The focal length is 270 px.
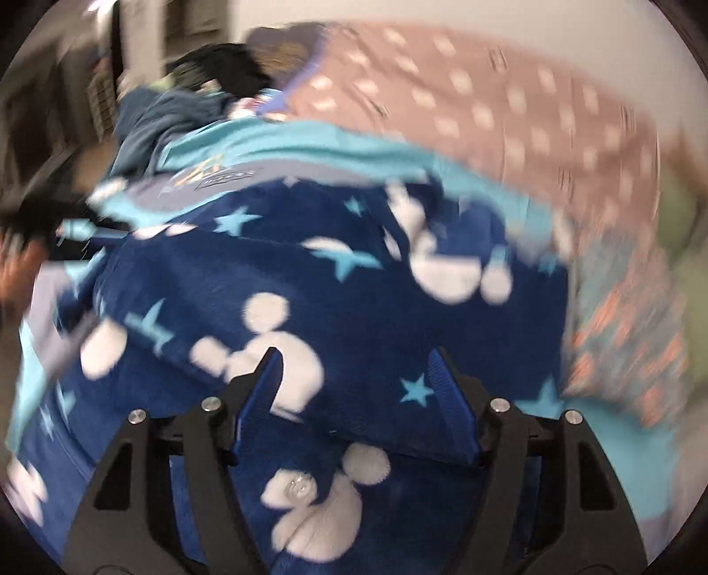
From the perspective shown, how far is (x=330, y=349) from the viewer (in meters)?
0.168

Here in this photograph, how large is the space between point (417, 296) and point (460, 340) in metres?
0.047

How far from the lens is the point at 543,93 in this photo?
1.913ft

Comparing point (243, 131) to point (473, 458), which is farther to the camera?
point (243, 131)

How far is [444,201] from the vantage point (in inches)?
11.27

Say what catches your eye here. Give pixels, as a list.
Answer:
- floral garment (629, 336)

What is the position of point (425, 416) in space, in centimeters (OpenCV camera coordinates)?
(4.0, 7.9, 14.3)

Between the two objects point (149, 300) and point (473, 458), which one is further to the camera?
point (149, 300)

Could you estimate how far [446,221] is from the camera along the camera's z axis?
0.255 meters

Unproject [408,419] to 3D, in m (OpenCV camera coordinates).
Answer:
(0.029, 0.078, 0.141)

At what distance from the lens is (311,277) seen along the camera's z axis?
20.8 cm

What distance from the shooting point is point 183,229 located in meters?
0.229

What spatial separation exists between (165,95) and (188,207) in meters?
0.575

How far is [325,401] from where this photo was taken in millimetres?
144

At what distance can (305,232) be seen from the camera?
0.242m

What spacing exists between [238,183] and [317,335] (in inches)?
12.90

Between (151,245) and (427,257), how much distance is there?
263mm

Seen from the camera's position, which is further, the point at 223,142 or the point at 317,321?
the point at 223,142
